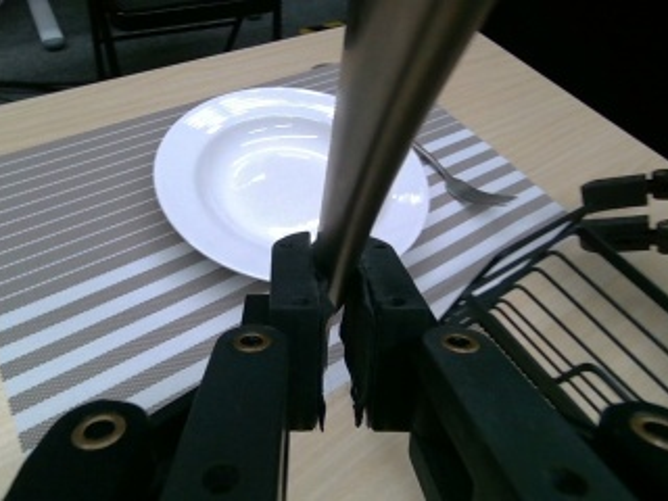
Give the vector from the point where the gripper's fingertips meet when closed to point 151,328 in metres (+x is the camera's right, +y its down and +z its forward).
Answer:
(-0.118, 0.044, 0.172)

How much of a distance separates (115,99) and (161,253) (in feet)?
0.631

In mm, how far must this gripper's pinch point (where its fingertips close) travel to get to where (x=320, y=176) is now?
284

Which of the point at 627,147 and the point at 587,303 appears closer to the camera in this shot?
the point at 587,303

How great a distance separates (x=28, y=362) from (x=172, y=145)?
0.597ft

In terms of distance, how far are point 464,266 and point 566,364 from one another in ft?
0.321

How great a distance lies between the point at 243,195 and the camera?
36.0 centimetres

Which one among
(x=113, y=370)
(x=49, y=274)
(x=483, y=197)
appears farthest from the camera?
(x=483, y=197)

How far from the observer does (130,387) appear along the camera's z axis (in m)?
0.262

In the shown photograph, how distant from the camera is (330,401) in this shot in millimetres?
283

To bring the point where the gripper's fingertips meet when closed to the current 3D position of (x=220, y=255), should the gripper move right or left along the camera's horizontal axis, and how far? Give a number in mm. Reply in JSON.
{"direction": "left", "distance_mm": 73}

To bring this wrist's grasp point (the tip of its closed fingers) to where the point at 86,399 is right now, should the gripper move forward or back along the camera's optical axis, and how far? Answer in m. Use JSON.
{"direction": "forward", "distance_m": 0.139}

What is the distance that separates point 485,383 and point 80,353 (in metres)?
0.273

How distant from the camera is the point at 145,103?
0.417m

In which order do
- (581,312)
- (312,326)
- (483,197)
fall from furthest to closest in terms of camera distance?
(483,197) → (581,312) → (312,326)

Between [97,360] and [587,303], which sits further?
[587,303]

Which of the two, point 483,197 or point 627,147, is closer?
point 483,197

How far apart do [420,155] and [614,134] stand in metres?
0.242

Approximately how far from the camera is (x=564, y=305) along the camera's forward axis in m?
0.365

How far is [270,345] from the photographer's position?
70 millimetres

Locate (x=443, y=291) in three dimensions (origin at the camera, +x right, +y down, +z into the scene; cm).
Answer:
(8.2, 3.1, 35.1)

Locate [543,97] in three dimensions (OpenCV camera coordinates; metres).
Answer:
(0.241, -0.178, 0.545)

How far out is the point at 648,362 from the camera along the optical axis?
1.140ft

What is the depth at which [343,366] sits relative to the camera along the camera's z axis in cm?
29.9

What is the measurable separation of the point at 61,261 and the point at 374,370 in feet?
0.972

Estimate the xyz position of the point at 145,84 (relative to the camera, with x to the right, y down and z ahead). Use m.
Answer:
(-0.188, -0.165, 0.434)

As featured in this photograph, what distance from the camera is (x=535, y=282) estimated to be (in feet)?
1.220
